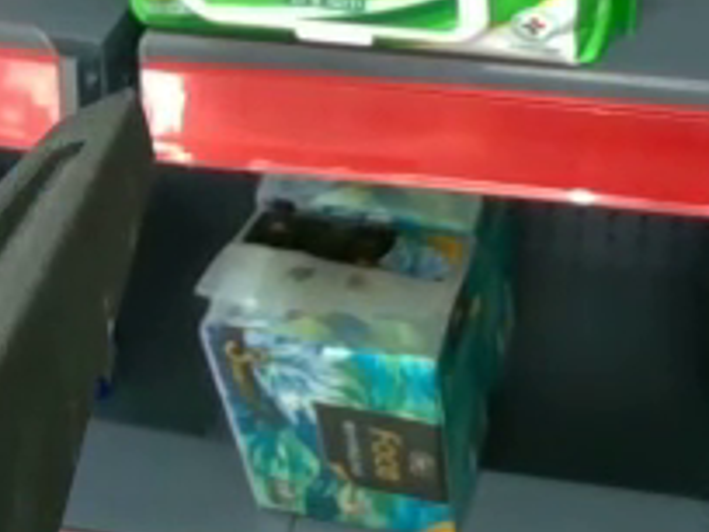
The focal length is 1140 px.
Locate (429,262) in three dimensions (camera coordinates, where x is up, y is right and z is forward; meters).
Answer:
(0.002, 0.042, 0.613)

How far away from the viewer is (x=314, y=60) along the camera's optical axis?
416 mm

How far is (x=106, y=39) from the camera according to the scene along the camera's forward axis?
434 millimetres

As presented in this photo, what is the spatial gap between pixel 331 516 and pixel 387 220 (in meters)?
0.190

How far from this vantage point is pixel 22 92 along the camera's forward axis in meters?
0.441

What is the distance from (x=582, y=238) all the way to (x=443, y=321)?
0.290 m

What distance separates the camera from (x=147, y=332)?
2.731 ft

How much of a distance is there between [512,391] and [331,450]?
0.176 metres

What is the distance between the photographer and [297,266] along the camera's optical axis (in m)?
0.616

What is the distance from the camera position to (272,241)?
63.0cm

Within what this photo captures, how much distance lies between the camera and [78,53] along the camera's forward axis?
437mm

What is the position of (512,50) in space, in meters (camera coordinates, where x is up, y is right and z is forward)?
(0.077, 0.057, 0.403)

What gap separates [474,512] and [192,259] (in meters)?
0.287

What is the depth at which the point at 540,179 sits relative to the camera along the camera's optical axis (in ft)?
1.348

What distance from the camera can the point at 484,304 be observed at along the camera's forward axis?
2.241 ft

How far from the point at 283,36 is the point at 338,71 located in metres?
0.025

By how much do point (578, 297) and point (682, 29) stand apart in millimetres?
432

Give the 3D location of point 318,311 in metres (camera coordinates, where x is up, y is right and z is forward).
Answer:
(-0.023, -0.016, 0.595)
